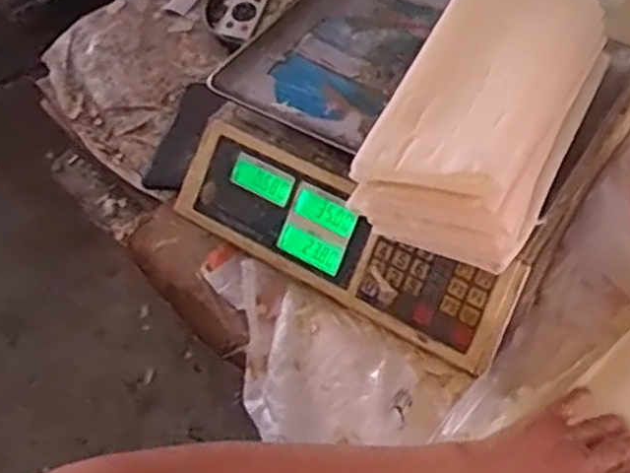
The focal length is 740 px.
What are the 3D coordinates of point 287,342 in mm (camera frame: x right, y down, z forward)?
(-21, 88, 636)

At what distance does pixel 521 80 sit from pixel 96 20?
2.059 feet

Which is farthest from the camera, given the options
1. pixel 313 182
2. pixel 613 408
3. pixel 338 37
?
pixel 338 37

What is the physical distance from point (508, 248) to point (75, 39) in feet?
2.123

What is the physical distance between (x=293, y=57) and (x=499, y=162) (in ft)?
0.993

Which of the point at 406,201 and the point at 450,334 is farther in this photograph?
the point at 450,334

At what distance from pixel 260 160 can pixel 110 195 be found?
0.754ft

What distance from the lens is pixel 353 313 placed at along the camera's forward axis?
2.050ft

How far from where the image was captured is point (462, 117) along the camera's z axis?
500 mm

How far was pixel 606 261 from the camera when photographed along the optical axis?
24.08 inches

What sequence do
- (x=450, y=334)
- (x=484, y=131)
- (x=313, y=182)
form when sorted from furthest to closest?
(x=313, y=182) > (x=450, y=334) > (x=484, y=131)

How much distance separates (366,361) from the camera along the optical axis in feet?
1.969

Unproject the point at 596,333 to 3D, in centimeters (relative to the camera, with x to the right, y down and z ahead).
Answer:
(23.2, 8.0, 58.7)

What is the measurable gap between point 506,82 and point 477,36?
5.3 cm

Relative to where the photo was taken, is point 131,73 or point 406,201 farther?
point 131,73

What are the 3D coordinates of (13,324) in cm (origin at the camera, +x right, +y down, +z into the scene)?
(-46.9, 13.6, 126.0)

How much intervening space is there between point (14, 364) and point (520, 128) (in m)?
0.979

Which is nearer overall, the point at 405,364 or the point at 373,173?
the point at 373,173

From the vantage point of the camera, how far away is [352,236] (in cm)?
62.5

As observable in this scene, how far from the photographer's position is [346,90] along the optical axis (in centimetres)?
66.2

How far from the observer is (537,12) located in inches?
21.32

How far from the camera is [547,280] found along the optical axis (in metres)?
0.609

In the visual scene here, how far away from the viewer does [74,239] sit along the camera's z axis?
138.2cm
